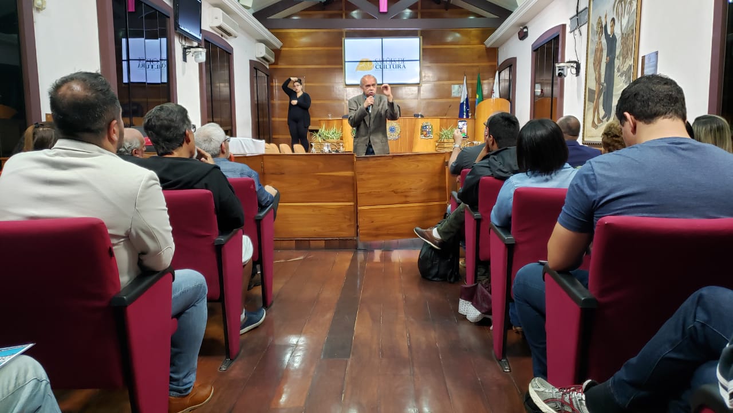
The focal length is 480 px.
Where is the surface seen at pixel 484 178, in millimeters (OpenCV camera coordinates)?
(585, -140, 2367)

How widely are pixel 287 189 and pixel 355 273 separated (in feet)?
3.63

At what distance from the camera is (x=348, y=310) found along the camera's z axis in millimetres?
2770

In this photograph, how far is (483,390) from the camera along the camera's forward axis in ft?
6.07

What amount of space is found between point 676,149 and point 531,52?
746 cm

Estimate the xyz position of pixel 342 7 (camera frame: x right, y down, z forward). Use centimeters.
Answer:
(-54, -441, 1060)

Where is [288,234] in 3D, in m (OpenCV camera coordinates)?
(-0.69, 0.25, 4.25)

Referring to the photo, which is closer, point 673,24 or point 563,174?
point 563,174

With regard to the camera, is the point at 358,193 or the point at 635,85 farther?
the point at 358,193

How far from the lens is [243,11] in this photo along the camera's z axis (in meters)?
7.67

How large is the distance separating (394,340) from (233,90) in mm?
6854

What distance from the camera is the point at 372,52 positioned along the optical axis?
10469 millimetres

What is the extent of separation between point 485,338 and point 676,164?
4.78 feet

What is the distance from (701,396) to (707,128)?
1911mm

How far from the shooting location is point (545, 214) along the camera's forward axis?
70.8 inches

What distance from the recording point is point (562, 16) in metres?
6.49

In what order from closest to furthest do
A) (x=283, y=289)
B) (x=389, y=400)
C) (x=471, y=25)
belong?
(x=389, y=400), (x=283, y=289), (x=471, y=25)

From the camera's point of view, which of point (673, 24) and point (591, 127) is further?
point (591, 127)

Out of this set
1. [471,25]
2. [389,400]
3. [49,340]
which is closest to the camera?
[49,340]

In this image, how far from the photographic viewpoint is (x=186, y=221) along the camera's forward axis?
1.87m

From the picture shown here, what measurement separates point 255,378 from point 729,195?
172 centimetres

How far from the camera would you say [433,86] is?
34.8 ft

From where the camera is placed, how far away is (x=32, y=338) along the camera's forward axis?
45.6 inches
